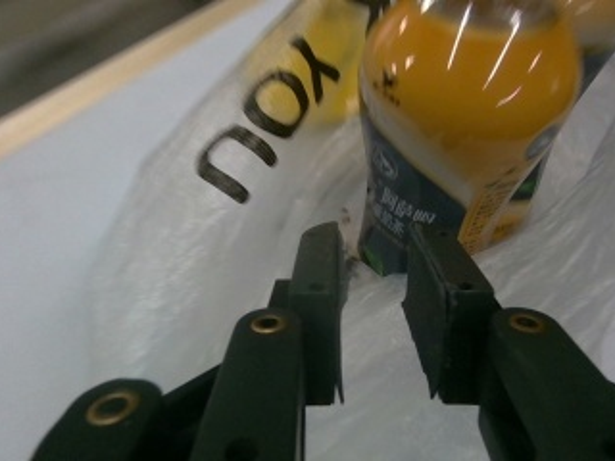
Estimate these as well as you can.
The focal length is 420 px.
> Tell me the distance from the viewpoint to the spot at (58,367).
It's about 194 millimeters away.
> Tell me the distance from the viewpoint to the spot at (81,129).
It's about 291 millimeters away.
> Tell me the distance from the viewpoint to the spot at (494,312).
It's about 73 millimeters away.
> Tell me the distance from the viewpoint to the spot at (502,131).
It's about 101 millimeters away.
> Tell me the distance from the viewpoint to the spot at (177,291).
It's about 213 millimeters away.
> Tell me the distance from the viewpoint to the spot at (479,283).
It's about 75 millimeters away.
